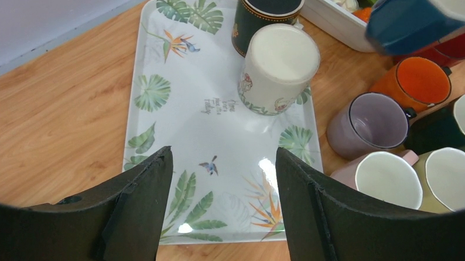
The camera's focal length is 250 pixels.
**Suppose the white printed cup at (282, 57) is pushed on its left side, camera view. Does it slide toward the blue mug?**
yes

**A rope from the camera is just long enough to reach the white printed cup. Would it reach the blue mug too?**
yes

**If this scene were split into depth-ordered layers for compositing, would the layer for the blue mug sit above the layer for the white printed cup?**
yes

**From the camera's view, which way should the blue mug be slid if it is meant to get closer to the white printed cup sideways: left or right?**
left

